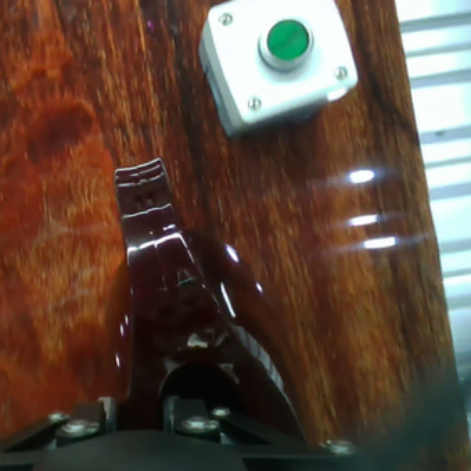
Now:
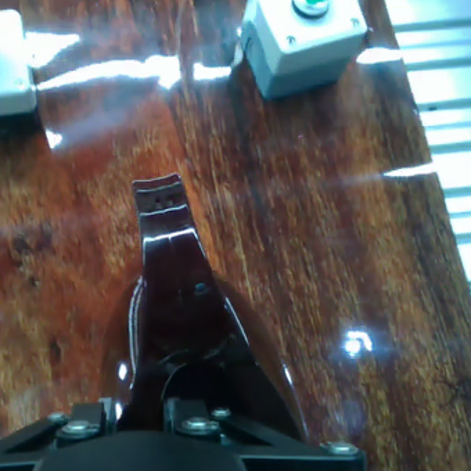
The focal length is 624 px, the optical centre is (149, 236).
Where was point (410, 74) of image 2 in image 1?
[416, 92]
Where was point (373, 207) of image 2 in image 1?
[353, 270]
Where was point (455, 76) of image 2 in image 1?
out of view
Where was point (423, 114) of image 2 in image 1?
[426, 146]
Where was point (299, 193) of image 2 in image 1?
[267, 257]
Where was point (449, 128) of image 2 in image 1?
[454, 163]
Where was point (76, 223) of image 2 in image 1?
[6, 304]
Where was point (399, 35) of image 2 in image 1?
[407, 35]
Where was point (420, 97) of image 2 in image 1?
[424, 124]
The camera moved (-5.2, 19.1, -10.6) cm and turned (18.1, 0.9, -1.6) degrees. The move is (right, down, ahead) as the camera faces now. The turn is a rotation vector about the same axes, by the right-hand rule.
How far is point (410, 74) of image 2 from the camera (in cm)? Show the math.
In image 1: (416, 92)
Lens distortion: small
Corrected for the turn = (416, 92) rotated by (-18.1, -0.9, 1.6) degrees = (400, 299)
Shift in y = 299 − 74 = 225 px
Pixels from centre = 299 − 236 = 63 px
Depth = (focal length × move down − pixels from centre × move ahead) ÷ shift = (624 × 19.1 − 63 × (-10.6)) ÷ 225 = (11918.4 − (-667.8)) ÷ 225 = 12586.2 ÷ 225 = 55.9 cm
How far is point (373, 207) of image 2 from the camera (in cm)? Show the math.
In image 1: (353, 270)
Lens distortion: small
Corrected for the turn = (353, 270) rotated by (-18.1, -0.9, 1.6) degrees = (352, 484)
Shift in y = 484 − 207 = 277 px
Pixels from centre = 484 − 236 = 248 px
Depth = (focal length × move down − pixels from centre × move ahead) ÷ shift = (624 × 19.1 − 248 × (-10.6)) ÷ 277 = (11918.4 − (-2628.8)) ÷ 277 = 14547.2 ÷ 277 = 52.5 cm
